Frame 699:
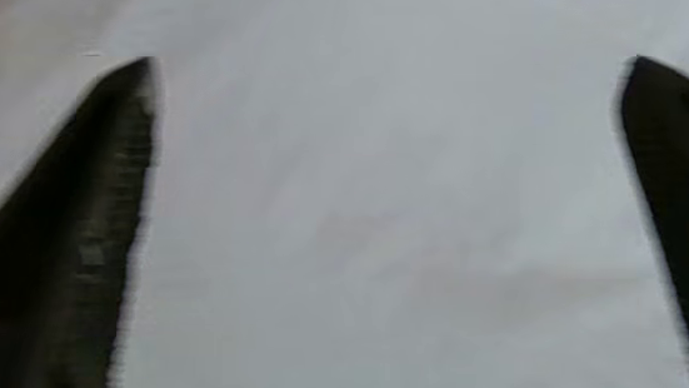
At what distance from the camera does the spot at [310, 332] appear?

13.7 inches

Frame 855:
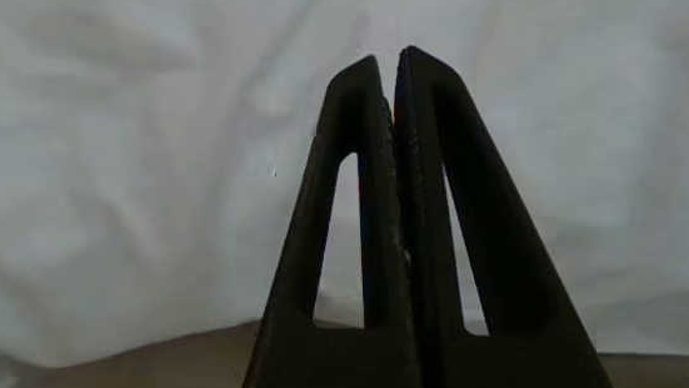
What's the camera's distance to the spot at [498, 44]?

11.6 inches

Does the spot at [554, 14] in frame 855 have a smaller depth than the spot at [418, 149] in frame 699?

yes

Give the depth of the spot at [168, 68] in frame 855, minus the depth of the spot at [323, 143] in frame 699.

-2.2 inches

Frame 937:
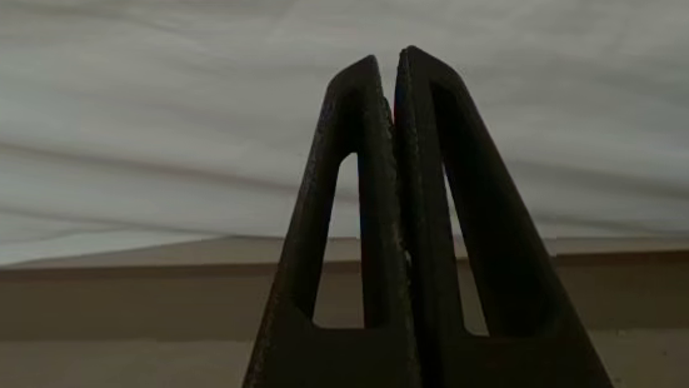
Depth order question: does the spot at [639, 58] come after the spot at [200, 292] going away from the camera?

no

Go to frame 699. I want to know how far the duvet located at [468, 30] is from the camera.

16.6 inches

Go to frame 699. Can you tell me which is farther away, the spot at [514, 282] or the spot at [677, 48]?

the spot at [677, 48]

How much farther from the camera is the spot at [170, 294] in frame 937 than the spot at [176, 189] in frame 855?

21.2 inches

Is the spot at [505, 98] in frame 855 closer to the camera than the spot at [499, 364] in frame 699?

yes

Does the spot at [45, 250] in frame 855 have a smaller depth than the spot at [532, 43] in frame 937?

yes

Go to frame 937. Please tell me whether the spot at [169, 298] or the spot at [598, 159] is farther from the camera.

the spot at [169, 298]

